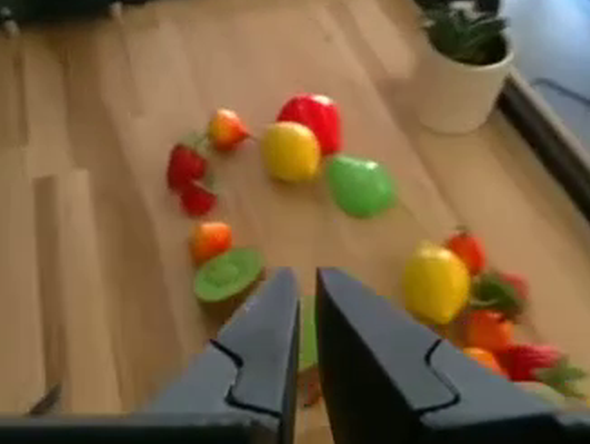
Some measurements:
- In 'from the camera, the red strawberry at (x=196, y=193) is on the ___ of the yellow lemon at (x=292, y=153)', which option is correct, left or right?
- Left
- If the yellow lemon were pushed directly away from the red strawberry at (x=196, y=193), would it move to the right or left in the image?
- Right
